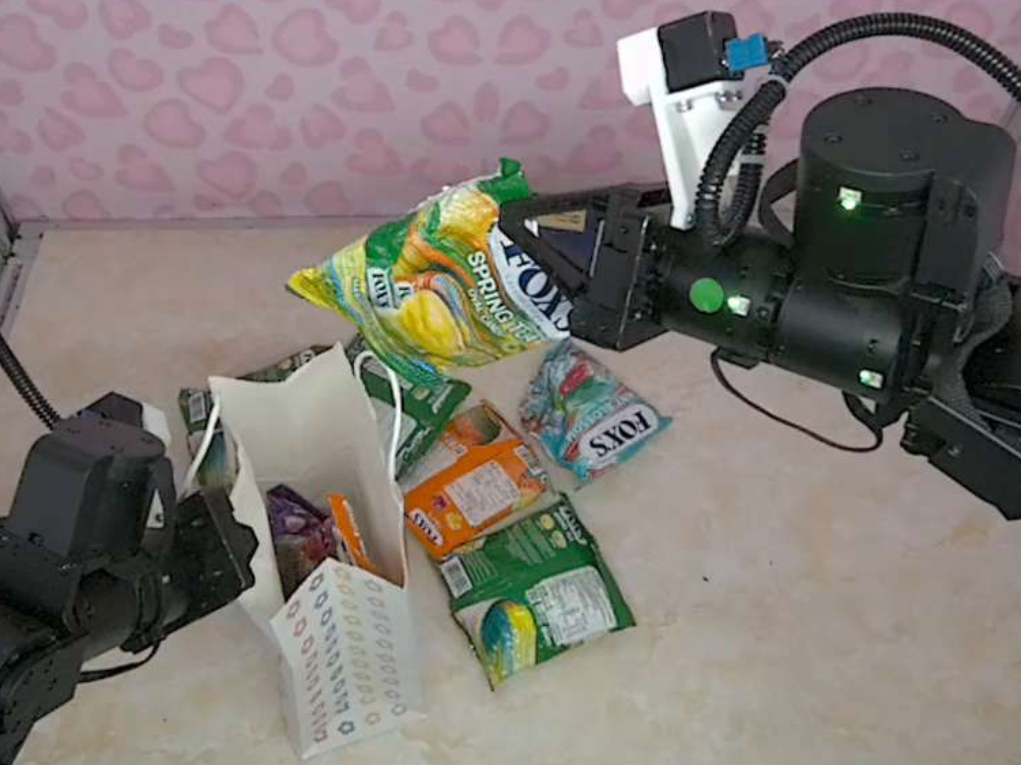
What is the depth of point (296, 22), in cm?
105.5
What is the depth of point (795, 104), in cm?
115.1
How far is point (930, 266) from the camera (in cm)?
37.1
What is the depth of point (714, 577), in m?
0.944
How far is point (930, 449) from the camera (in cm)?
39.4
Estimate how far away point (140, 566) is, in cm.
55.8
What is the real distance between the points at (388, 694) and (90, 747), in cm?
25.7
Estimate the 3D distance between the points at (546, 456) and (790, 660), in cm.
28.3
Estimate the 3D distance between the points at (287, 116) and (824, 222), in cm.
84.9
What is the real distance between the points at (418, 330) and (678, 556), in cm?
50.0
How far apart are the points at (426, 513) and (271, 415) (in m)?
0.234
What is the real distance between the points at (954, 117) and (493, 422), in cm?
70.1
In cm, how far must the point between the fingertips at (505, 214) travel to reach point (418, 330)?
8.8
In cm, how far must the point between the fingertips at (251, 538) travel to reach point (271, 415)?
10.8
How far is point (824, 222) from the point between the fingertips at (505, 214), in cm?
18.8
